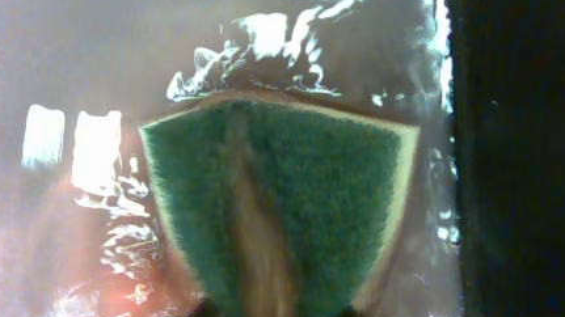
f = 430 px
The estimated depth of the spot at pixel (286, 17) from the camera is 3.8 inches.
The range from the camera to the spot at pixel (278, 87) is 3.9 inches.
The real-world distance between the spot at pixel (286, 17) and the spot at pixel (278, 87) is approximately 0.6 inches.
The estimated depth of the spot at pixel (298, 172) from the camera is 3.5 inches.
